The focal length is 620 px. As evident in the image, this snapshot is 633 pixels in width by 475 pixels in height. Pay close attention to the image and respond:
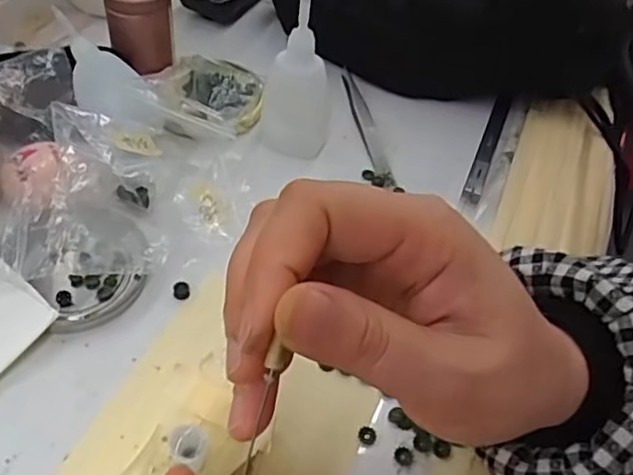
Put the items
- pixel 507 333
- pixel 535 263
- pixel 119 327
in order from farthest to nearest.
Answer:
pixel 119 327
pixel 535 263
pixel 507 333

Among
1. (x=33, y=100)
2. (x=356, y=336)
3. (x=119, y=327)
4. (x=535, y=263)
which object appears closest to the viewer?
(x=356, y=336)

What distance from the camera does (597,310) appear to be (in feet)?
0.78

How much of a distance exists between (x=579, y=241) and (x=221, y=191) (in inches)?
8.92

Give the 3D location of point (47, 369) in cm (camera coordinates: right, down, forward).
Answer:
(-12.8, 6.3, 28.8)

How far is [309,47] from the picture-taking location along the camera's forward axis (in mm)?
367

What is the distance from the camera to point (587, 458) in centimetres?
22.3

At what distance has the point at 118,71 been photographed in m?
0.39

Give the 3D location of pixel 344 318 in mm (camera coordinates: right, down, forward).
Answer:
(7, 20, 157)

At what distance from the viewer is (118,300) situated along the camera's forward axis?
0.32 metres

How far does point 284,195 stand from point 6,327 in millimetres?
193

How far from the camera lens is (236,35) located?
51.9cm

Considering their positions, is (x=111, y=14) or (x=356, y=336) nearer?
(x=356, y=336)

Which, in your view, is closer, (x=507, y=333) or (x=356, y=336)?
(x=356, y=336)

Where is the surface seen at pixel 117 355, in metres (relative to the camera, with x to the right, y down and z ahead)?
(-0.097, 0.058, 0.297)

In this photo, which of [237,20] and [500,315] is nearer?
[500,315]

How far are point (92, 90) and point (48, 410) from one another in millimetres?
207

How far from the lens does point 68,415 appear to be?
27.5 cm

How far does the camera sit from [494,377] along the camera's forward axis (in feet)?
0.57

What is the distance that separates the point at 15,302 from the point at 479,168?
0.28m

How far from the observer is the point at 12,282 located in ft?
0.97

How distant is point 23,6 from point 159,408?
0.39 m
